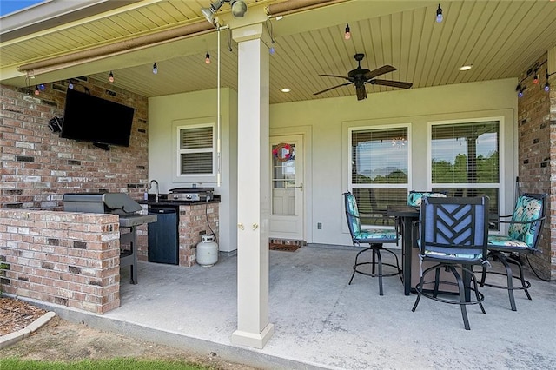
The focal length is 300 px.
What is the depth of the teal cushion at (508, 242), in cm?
280.1
